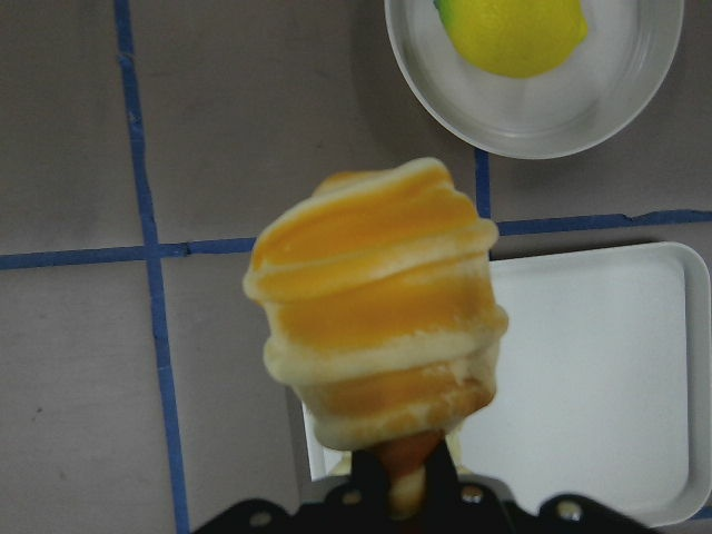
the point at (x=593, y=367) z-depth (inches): 15.5
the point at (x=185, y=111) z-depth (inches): 13.9
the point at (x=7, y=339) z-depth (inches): 14.4
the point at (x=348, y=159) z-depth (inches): 14.4
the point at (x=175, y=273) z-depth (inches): 14.4
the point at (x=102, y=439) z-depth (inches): 14.9
